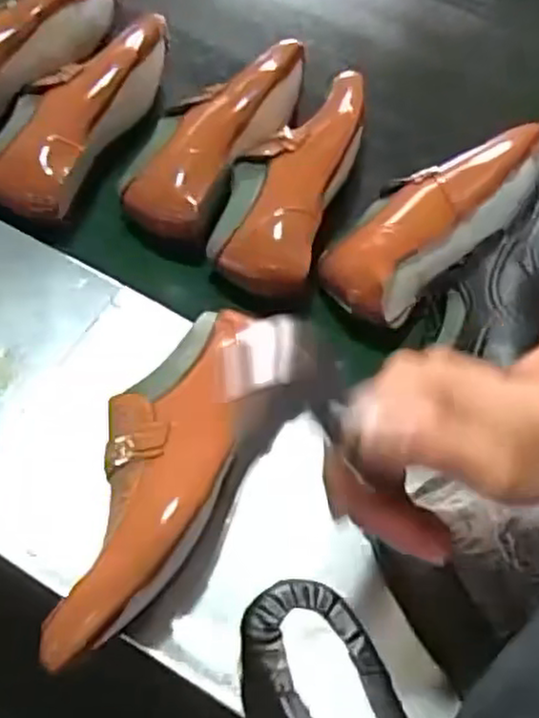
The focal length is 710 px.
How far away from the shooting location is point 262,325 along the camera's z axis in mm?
515

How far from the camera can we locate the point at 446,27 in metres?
0.846

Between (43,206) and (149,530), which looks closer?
(149,530)

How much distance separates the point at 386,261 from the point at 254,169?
0.147 m

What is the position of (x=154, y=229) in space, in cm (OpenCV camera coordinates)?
(-10.3, -11.6, 62.4)

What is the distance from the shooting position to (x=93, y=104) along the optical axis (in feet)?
2.088

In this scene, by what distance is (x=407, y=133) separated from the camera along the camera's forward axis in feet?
2.452

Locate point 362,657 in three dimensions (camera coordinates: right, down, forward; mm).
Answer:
(50, 162, 404)

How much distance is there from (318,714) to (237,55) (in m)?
0.654

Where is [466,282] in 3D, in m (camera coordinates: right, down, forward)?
(0.163, -0.064, 0.595)

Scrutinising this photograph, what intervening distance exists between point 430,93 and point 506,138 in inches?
7.46

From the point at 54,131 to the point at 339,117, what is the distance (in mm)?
260

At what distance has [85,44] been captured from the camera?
71.5cm

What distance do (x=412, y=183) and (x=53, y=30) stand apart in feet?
1.251

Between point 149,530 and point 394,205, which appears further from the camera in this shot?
point 394,205

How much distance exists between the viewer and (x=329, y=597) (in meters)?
0.429

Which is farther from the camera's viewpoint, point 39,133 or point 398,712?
point 39,133

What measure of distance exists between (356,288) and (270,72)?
228 mm

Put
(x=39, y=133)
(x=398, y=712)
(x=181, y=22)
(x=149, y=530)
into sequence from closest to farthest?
(x=398, y=712)
(x=149, y=530)
(x=39, y=133)
(x=181, y=22)

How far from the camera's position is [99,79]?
2.157 feet

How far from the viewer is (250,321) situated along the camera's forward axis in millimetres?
517

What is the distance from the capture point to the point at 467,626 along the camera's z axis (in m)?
0.470

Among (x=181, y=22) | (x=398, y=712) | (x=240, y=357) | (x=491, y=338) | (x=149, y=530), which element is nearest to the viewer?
(x=398, y=712)
